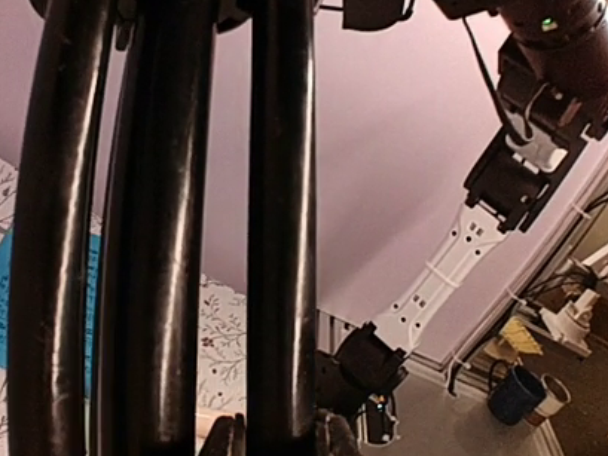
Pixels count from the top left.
point column 305, row 363 z distance from camera ... 9.1 centimeters
point column 443, row 386 z distance from camera ... 85.8 centimeters
point column 494, row 171 z distance from camera ... 51.3 centimeters
point column 579, row 36 z distance from camera ... 19.6 centimeters
point column 516, row 378 z distance from camera ... 83.4 centimeters
point column 448, row 438 z distance from camera ... 73.5 centimeters
point column 443, row 386–point column 516, row 378 distance ... 13.4 centimeters
